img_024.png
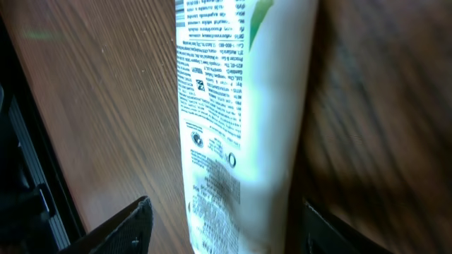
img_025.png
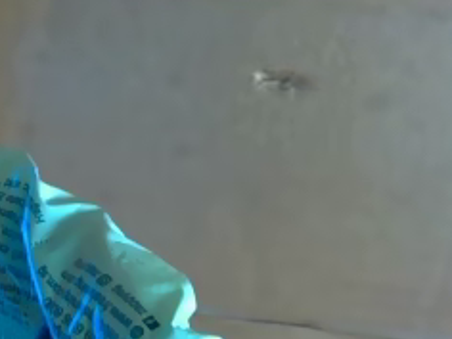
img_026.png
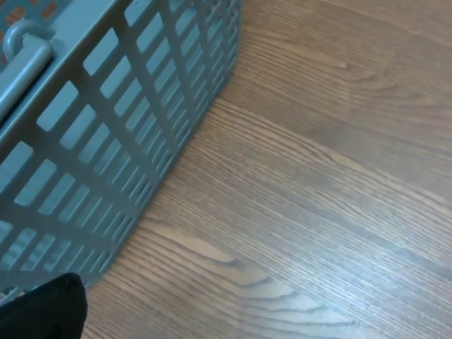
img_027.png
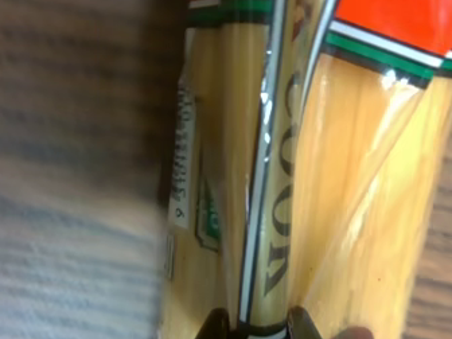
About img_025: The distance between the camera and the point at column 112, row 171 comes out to 9.5 in.
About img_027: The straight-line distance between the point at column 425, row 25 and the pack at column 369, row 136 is 1.1 in.
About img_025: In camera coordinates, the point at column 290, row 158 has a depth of 9.6 in.
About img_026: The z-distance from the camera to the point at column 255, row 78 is 17.8 in.
